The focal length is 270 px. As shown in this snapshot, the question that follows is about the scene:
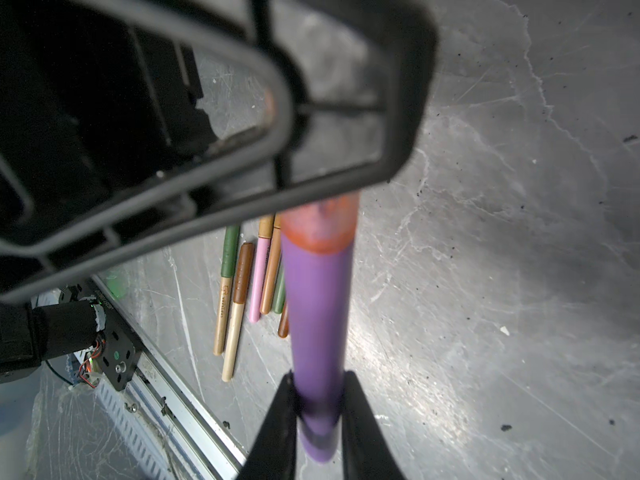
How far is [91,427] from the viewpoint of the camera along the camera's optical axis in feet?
1.27

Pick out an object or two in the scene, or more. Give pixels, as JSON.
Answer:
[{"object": "purple pen", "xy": [316, 316]}]

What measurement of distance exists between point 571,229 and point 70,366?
615 mm

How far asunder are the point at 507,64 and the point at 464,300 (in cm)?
16.0

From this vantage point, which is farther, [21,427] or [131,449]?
[21,427]

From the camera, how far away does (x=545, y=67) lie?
178mm

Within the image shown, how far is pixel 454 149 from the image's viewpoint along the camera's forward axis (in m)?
0.20

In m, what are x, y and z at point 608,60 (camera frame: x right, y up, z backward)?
(0.179, 0.105, -0.165)

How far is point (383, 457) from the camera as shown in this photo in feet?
0.21

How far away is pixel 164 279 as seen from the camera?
1.110 feet

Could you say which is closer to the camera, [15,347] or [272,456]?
[272,456]

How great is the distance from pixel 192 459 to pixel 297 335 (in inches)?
13.72

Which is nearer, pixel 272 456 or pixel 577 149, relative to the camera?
pixel 272 456

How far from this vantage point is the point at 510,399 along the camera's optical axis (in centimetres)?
18.5

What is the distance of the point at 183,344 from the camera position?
1.054 feet

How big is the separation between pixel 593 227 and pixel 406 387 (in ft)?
0.52

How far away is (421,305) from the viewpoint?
8.23 inches

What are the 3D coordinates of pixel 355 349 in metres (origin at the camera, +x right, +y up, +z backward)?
(0.031, -0.086, -0.231)
